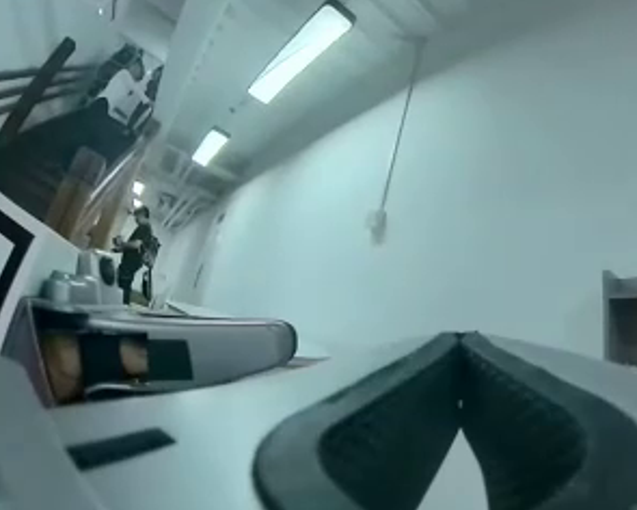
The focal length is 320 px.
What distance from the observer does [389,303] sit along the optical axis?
1273 mm

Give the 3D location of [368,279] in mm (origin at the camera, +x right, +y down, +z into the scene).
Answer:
(207, 109, 1440)

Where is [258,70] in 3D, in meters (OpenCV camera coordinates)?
(-0.627, -1.558, 2.723)

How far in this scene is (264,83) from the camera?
2257mm

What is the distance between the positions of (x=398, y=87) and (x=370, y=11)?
558 millimetres

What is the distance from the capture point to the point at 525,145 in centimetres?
88.5

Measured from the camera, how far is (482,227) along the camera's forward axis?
972 mm

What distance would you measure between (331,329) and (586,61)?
155.0 cm

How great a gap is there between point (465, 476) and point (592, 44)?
1444 millimetres

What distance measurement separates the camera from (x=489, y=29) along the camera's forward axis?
4.031 feet

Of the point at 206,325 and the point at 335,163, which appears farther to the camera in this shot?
the point at 335,163

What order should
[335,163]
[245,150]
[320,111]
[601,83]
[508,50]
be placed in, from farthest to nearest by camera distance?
[245,150] > [320,111] > [335,163] > [508,50] > [601,83]

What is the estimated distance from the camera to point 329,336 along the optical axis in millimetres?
1577

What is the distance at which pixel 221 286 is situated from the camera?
3.545 metres

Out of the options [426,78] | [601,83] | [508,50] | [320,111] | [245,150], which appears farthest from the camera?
[245,150]

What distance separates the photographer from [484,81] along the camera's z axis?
1153 millimetres

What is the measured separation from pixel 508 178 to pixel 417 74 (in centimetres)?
110.6

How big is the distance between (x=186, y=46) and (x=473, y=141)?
248.2cm

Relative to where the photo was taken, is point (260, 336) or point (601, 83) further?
point (601, 83)

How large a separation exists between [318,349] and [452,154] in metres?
1.086

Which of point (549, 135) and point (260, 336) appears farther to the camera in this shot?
point (549, 135)

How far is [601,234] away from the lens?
609 mm

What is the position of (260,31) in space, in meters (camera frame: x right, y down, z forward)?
(-0.569, -1.639, 2.262)
